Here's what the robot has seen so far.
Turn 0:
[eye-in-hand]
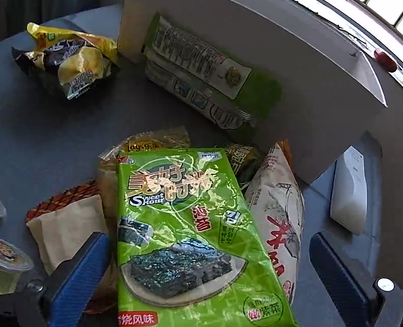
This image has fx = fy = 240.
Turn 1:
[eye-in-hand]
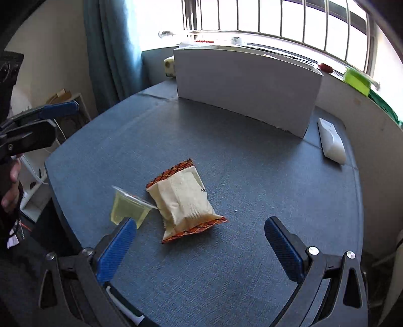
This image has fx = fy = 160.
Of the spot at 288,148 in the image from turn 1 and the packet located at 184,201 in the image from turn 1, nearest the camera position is the packet located at 184,201 in the image from turn 1.
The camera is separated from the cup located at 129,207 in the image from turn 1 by 12.7 cm.
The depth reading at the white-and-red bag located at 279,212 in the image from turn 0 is 13.7 cm.
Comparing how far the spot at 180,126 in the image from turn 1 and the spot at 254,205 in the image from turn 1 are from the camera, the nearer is the spot at 254,205 in the image from turn 1.
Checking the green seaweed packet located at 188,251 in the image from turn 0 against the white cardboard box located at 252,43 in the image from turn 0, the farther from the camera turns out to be the white cardboard box.
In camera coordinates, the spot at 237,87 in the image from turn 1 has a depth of 23.5 cm.
